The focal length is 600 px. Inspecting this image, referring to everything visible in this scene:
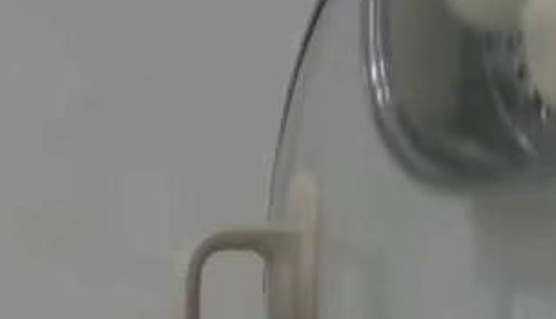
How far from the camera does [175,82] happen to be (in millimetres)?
532

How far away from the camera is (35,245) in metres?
0.506

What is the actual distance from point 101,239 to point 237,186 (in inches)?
5.17

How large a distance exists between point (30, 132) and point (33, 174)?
0.038m

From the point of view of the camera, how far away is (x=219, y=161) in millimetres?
537

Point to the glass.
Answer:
(487,257)

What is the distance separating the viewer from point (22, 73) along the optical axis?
0.509 metres

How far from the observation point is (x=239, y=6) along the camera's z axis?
543 millimetres

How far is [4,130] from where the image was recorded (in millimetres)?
505

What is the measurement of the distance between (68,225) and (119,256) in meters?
0.054

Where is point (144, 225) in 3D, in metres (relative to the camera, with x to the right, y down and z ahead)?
(-0.120, 0.059, 0.524)

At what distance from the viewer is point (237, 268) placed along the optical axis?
53.8 centimetres

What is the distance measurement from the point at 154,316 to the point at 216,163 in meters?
0.148

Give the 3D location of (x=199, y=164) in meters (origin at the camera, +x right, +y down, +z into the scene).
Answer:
(-0.071, 0.005, 0.533)

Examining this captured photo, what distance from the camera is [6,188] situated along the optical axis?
1.652ft
